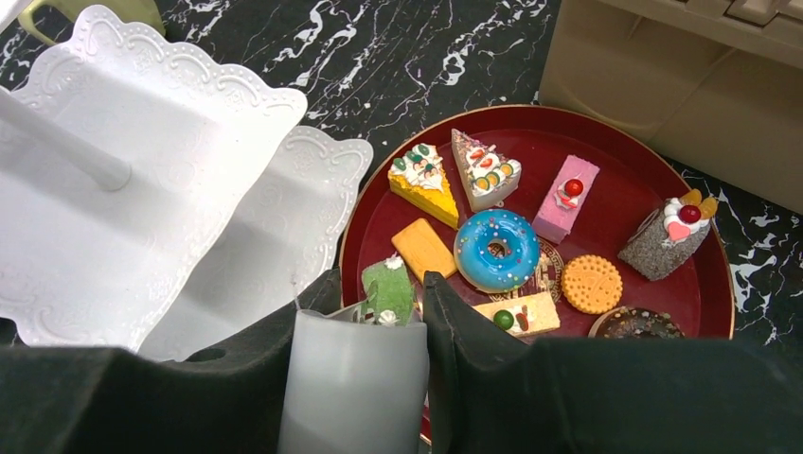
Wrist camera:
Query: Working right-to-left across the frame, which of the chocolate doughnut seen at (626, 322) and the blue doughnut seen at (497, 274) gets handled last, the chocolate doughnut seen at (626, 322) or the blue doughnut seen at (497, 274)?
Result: the blue doughnut
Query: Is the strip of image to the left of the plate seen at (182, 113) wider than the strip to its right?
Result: no
